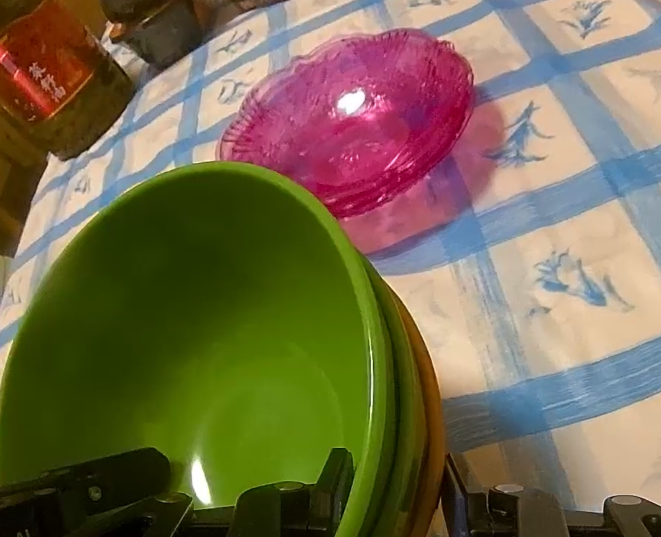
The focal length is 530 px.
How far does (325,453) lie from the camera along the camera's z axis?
0.514ft

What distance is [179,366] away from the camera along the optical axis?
0.19m

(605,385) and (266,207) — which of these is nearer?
(266,207)

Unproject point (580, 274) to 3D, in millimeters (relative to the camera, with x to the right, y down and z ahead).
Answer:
(134, 1, 267)

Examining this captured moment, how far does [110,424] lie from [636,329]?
24.1 cm

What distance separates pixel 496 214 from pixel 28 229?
1.999 ft

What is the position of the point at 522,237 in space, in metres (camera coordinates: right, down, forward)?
(0.110, -0.019, 0.296)

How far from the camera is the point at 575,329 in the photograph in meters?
0.25

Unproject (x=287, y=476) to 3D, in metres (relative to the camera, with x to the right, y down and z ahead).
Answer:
(-0.015, 0.065, 0.160)

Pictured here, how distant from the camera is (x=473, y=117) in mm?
366

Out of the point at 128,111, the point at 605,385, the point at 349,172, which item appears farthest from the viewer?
the point at 128,111

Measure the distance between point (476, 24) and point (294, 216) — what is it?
37.8 centimetres

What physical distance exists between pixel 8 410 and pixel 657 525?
0.589 feet

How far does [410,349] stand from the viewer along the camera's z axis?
0.11 m

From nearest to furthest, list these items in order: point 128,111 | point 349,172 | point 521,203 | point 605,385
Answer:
1. point 605,385
2. point 521,203
3. point 349,172
4. point 128,111

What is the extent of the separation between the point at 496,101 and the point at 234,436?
0.990 ft

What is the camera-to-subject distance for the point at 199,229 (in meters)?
0.17

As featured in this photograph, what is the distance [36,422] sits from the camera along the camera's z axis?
15.6 centimetres

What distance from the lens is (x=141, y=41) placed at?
2.106 ft

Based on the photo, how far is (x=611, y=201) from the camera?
28.0cm

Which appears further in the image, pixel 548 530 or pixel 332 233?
pixel 332 233

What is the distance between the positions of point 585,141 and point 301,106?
21.9 cm

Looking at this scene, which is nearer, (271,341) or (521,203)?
(271,341)
